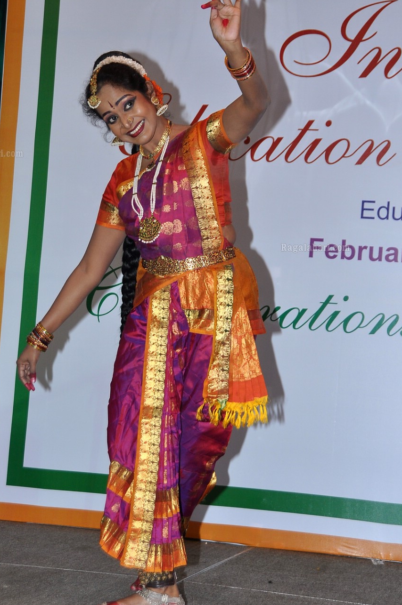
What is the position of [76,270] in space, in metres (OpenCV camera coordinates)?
(-0.40, -0.10, 4.72)

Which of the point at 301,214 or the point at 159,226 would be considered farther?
the point at 301,214

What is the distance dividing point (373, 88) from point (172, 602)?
2.62 m

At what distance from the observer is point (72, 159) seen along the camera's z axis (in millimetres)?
6387

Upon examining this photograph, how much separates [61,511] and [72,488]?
0.11 metres

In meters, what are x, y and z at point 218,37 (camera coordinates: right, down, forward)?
(0.04, -0.66, 3.65)

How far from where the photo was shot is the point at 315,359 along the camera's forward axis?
236 inches

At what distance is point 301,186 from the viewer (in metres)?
6.05

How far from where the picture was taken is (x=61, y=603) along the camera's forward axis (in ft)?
14.2

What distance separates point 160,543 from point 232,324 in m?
0.66

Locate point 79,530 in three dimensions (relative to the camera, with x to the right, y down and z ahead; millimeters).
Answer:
(-511, 964, 6147)

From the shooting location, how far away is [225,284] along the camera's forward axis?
4.22 meters

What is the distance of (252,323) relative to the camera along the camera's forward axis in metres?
4.44

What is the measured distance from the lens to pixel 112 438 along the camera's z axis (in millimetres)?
4263

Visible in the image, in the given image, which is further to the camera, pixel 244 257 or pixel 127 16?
pixel 127 16

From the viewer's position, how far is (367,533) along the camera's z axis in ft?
19.1

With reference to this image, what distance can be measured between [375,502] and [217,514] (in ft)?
2.23

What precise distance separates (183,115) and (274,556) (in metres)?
1.92

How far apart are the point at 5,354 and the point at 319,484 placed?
1.53m

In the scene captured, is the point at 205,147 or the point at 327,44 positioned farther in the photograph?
the point at 327,44

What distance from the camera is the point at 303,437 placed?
5.99m
